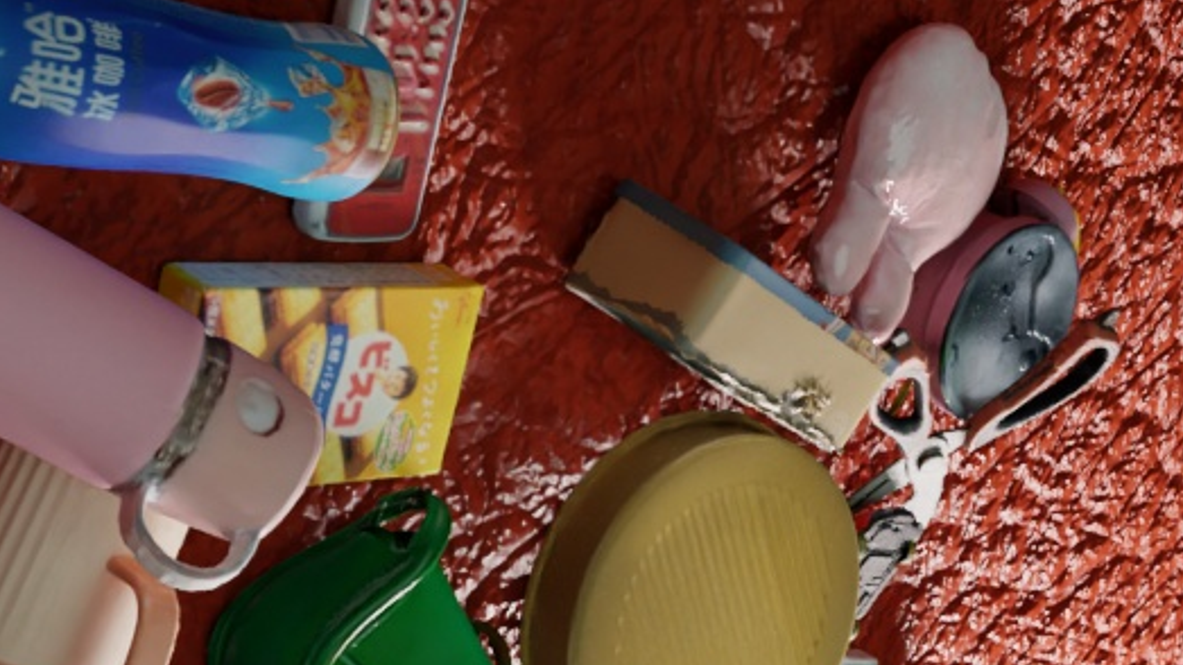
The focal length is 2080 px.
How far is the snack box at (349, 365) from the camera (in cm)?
82.7
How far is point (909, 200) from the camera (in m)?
1.02
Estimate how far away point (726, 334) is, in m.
0.93
